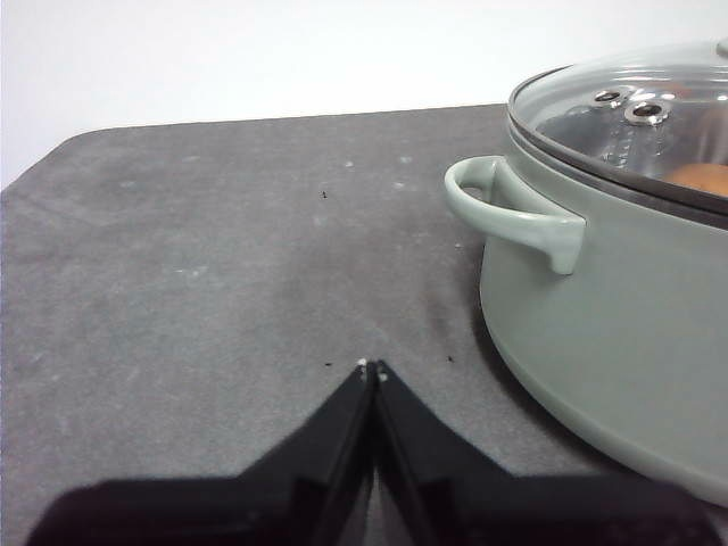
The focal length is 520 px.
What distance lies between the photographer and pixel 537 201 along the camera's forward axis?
211 mm

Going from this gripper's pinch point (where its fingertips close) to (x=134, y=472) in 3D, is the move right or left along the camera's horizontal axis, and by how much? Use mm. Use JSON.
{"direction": "left", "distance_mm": 114}

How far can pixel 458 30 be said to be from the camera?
2.298 feet

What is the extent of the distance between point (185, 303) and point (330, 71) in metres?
0.47

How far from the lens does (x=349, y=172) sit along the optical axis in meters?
0.56

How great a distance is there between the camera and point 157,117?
729mm

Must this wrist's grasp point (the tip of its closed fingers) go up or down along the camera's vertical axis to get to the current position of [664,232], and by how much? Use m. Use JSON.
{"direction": "up", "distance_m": 0.040}

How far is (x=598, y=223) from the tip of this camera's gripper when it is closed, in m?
0.11

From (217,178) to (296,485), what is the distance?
1.777ft

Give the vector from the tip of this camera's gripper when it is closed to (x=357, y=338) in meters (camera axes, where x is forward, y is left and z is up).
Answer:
(0.194, 0.009, -0.014)

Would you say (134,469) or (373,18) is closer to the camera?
(134,469)

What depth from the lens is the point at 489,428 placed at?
26.4 cm

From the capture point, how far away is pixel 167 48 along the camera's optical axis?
2.243ft

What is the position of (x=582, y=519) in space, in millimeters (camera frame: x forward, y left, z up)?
(52, -21, -24)

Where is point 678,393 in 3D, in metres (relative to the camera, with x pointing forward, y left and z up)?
(0.186, -0.110, -0.043)

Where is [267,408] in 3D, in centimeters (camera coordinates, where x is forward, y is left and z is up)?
(27.9, 5.7, -7.3)

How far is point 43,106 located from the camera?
0.71 m

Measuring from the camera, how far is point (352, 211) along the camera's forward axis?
0.48 metres

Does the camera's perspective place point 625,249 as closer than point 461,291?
Yes

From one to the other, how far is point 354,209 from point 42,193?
0.33 m

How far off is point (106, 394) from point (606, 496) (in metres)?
0.30

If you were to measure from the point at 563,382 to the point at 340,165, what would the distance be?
0.41 metres

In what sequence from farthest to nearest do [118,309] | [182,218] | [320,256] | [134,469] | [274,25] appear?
1. [274,25]
2. [182,218]
3. [320,256]
4. [118,309]
5. [134,469]

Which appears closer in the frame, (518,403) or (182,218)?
(518,403)

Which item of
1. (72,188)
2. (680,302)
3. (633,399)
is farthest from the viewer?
(72,188)

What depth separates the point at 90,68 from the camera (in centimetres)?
68.9

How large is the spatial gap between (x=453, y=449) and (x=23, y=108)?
2.731 feet
